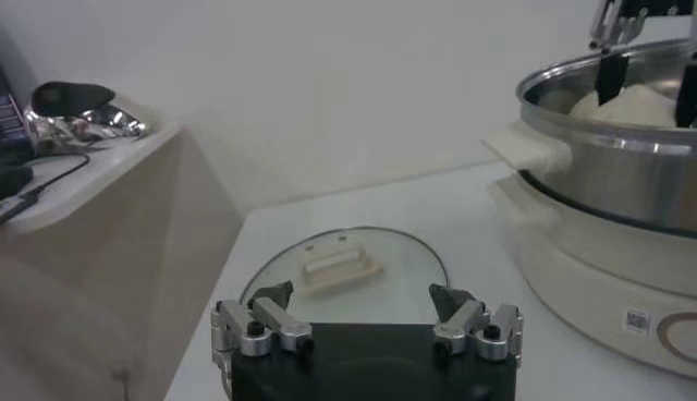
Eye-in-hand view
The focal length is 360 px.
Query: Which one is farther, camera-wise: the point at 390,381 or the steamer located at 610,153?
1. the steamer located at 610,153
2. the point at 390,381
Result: 1
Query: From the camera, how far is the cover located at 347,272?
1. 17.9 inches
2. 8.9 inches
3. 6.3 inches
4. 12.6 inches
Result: 1
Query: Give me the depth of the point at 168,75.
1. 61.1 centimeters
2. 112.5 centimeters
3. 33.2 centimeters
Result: 1
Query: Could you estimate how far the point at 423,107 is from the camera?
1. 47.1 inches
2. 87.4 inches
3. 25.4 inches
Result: 3
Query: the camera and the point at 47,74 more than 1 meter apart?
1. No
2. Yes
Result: 1
